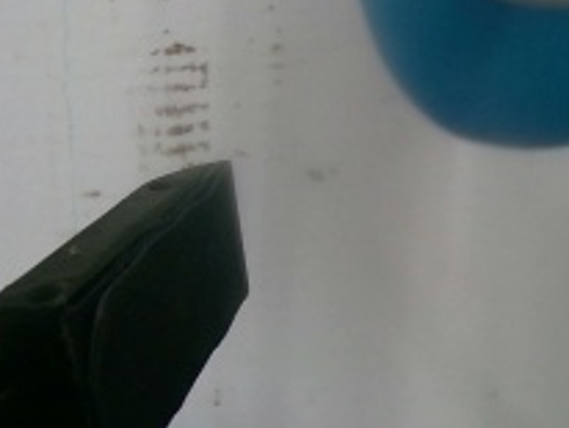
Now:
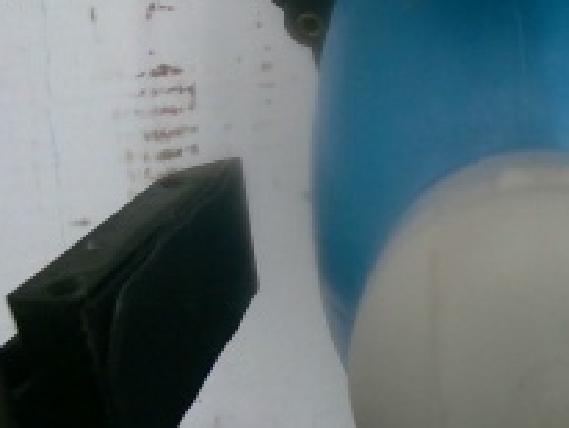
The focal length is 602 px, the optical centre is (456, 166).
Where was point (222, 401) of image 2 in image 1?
[223, 373]
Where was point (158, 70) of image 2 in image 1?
[172, 48]
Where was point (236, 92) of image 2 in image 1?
[247, 71]
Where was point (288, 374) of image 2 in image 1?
[289, 348]
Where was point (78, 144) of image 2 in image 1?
[92, 118]
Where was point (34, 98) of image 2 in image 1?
[51, 71]
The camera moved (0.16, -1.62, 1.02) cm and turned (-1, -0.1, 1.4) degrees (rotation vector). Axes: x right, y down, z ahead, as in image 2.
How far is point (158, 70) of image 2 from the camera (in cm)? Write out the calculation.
Match in image 1: (172, 48)
Lens distortion: small
With the camera's turn undone = (172, 48) rotated by (1, 0.1, -1.4) degrees = (169, 44)
Disparity in y = 44 − 70 = -26 px
Pixels from centre = 44 − 166 = -122 px
Depth = (focal length × move down − pixels from centre × move ahead) / disparity = (602 × (-1.62) − (-122) × 1.02) / (-26) = (-975.24 − (-124.44)) / (-26) = -850.8 / (-26) = 32.7 cm
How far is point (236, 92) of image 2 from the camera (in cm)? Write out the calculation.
Match in image 1: (247, 71)
Lens distortion: small
With the camera's turn undone = (247, 71) rotated by (1, 0.1, -1.4) degrees = (245, 65)
Disparity in y = 65 − 92 = -27 px
Pixels from centre = 65 − 166 = -101 px
Depth = (focal length × move down − pixels from centre × move ahead) / disparity = (602 × (-1.62) − (-101) × 1.02) / (-27) = (-975.24 − (-103.02)) / (-27) = -872.22 / (-27) = 32.3 cm
